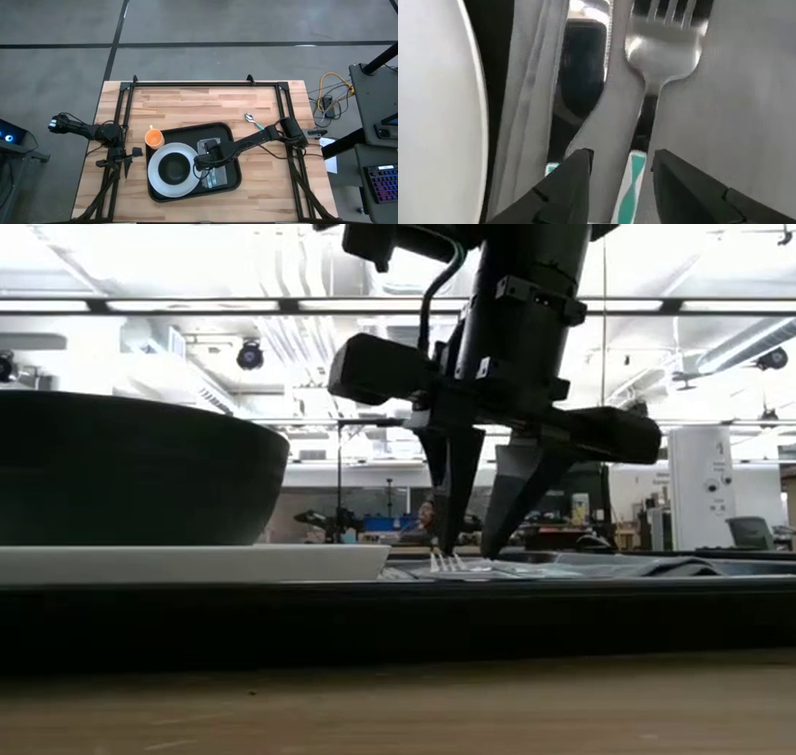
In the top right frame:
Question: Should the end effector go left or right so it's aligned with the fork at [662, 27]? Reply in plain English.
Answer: Relative to the end effector, the fork at [662, 27] falls on the right.

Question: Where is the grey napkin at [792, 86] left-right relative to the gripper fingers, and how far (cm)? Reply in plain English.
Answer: The left-right offset of the grey napkin at [792, 86] with respect to the end effector is 6.0 cm right.

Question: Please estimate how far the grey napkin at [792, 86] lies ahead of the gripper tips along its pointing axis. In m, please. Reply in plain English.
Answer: The forward distance from the fingertips along the gripper's axis to the grey napkin at [792, 86] is 0.015 m.

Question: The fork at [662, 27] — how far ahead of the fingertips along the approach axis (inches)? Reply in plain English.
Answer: The along-axis distance from the fingertips to the fork at [662, 27] works out to 1.1 in.

